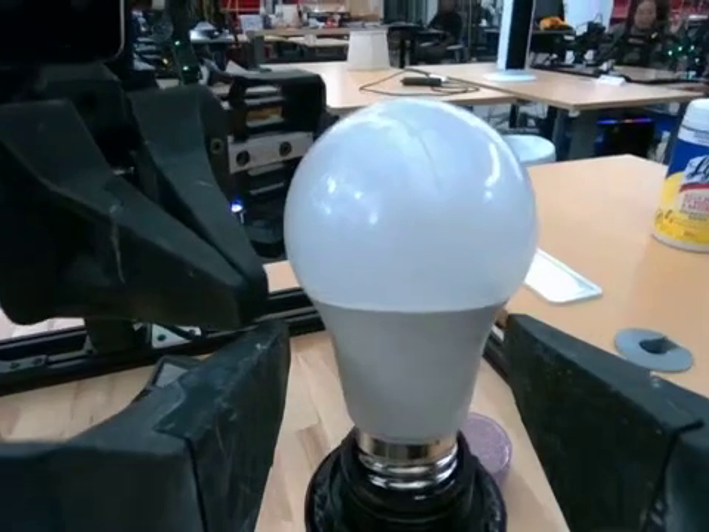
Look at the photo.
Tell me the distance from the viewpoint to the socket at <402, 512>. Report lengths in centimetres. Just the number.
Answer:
11.2
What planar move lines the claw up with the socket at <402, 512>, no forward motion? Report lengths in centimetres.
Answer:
right by 0.1, then down by 3.9
